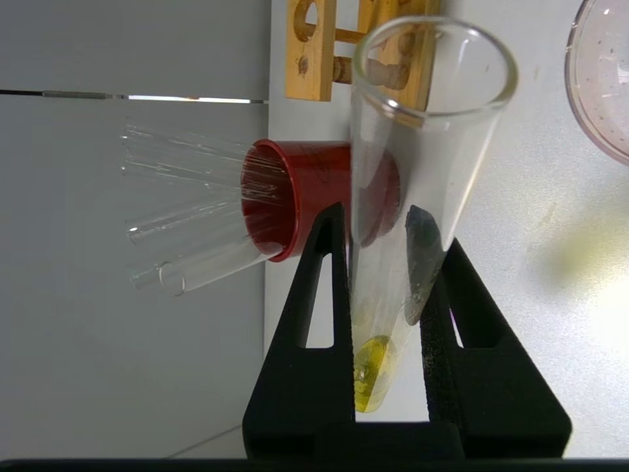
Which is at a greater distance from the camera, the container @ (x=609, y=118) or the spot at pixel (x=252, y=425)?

That's the container @ (x=609, y=118).

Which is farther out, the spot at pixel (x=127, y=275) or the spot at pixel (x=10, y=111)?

The spot at pixel (x=127, y=275), by depth.

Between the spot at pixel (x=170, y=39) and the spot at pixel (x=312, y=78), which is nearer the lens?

The spot at pixel (x=312, y=78) is the nearer one.

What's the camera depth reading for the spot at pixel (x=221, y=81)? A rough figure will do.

Close to 42 centimetres.

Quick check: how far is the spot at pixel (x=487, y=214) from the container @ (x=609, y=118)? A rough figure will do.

Roughly 9 centimetres in a straight line.

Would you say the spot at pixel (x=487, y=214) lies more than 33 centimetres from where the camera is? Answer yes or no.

No

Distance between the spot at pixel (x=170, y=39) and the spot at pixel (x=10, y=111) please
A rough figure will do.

About 14 centimetres.

